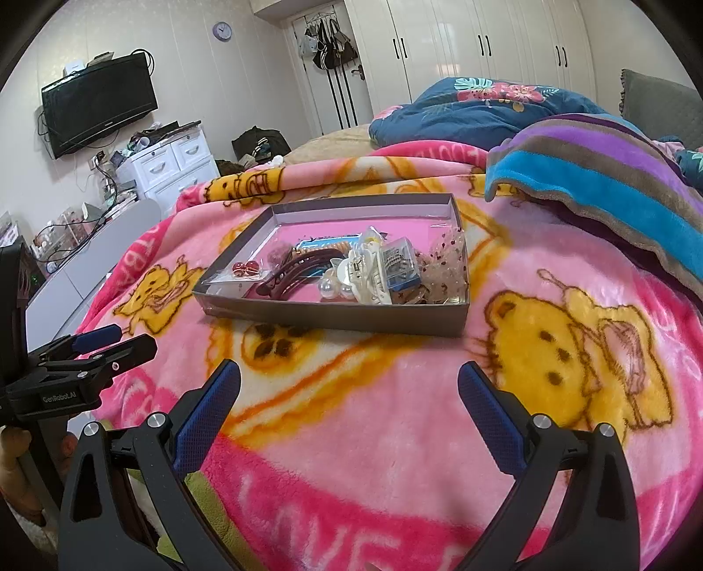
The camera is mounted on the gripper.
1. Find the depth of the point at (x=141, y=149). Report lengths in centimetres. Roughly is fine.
101 centimetres
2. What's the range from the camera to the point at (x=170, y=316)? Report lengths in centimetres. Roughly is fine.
32 centimetres
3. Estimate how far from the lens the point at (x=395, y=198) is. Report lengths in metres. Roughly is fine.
0.39 metres
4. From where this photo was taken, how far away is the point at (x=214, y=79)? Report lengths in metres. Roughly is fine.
1.53 metres
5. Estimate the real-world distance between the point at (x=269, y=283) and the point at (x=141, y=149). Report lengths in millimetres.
1508 millimetres
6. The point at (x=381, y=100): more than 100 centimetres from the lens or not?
yes
